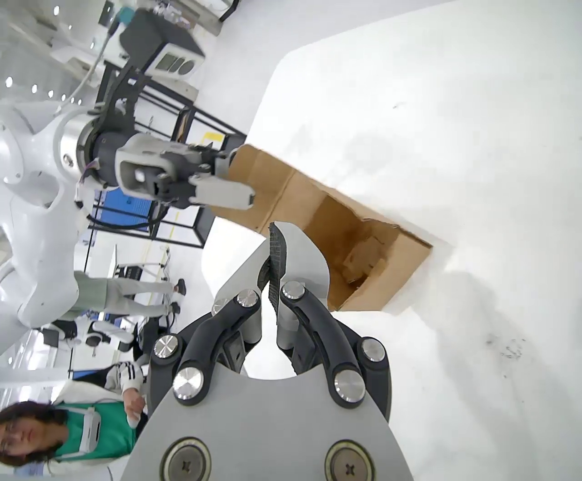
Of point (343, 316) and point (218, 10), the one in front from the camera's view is point (343, 316).
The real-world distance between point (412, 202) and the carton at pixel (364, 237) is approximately 63 mm.
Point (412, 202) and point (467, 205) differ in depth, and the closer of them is point (467, 205).
